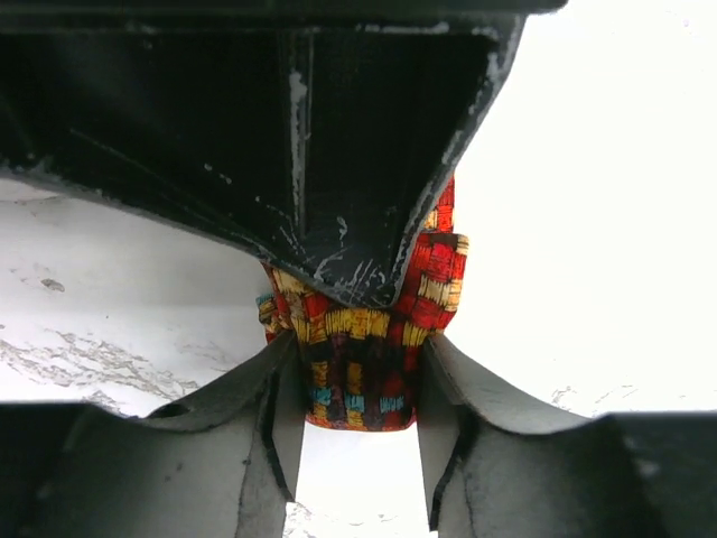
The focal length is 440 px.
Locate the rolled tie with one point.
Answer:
[356,337]

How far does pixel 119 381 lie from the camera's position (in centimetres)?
16.6

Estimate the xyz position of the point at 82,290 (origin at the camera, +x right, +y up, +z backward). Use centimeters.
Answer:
(-9.9, -0.7, -15.3)

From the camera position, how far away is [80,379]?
16.5 cm

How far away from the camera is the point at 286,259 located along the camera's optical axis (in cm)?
9.0

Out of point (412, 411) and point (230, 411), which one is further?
point (412, 411)

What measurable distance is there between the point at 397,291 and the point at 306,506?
0.134 metres

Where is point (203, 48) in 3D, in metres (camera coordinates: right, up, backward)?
(-0.021, 0.029, -0.056)

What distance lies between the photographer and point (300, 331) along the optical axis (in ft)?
0.399

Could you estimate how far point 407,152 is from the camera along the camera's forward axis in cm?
7.4

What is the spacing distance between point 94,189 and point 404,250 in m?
0.057

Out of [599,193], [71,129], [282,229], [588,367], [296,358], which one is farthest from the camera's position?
[588,367]

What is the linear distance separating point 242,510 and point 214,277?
0.097 m

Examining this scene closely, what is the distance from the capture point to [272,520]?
0.087 m

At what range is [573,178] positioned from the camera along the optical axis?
14.6 centimetres

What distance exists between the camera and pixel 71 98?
0.189 ft
